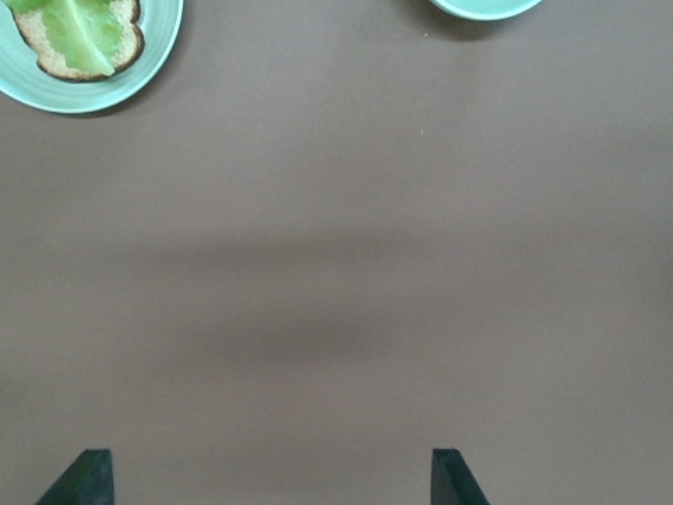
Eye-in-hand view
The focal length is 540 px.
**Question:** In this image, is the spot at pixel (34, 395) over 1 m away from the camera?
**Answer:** No

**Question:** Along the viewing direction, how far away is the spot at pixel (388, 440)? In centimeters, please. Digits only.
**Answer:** 55.2

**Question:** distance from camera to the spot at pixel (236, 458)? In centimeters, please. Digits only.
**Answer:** 54.6

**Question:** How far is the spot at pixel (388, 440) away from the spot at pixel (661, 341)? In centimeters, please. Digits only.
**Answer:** 28.7

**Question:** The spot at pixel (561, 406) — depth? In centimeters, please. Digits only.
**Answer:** 55.6

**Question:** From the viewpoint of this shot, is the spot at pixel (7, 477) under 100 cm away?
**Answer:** Yes

